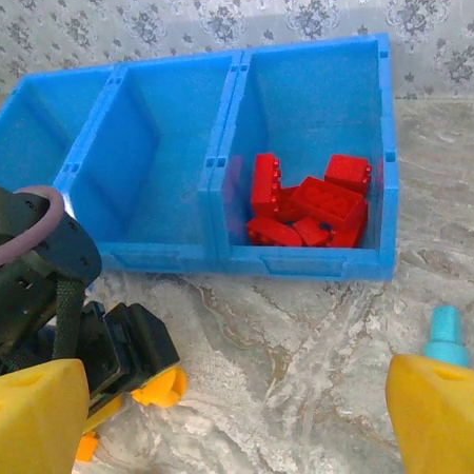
Operator: In this photo, is the gripper on the left or the right side of the red legos?
Robot: left
Operator: Keeping the bin at <316, 48> still, would the gripper need to go left to be in line with it? (Y/N)
Robot: N
Operator: To reach the red legos in this image, which way should the bin at <316, 48> go vertically?
Robot: down
Operator: Would the fingertips undershoot the bin at <316, 48> if the gripper advanced 210 millimetres? (Y/N)
Robot: Y
